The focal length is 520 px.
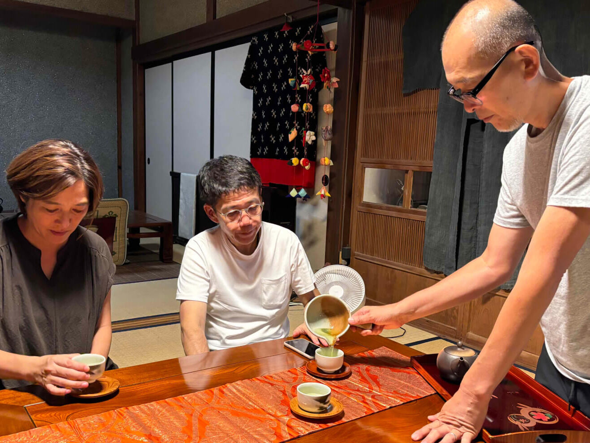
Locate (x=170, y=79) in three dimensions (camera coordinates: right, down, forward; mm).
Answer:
(-1654, -1886, 6844)

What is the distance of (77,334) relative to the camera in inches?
59.7

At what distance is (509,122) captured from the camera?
3.47ft

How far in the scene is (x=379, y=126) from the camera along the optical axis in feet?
12.8

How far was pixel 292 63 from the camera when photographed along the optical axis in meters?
4.39

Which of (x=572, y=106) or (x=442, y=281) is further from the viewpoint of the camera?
(x=442, y=281)

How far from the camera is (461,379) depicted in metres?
1.30

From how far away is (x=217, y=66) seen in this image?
5734 millimetres

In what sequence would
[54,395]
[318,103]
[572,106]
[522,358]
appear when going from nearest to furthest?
1. [572,106]
2. [54,395]
3. [522,358]
4. [318,103]

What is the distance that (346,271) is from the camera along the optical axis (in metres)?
1.90

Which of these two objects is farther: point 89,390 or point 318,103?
point 318,103

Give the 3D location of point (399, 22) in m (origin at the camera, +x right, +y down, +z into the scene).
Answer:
(0.74, -1.41, 3.66)

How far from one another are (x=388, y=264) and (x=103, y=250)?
2634mm

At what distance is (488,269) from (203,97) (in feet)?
17.3

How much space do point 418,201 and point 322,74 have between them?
52.8 inches

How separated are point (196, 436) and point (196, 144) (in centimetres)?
554

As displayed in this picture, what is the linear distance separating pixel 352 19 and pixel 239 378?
330 cm

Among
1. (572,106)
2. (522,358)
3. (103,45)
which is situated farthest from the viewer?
(103,45)

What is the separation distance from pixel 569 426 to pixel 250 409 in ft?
2.20

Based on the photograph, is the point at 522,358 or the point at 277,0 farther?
the point at 277,0

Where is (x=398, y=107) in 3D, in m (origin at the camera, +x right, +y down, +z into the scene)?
(0.75, -0.83, 3.74)

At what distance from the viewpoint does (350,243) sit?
4.21 meters

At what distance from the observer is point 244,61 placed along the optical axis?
5.23 metres
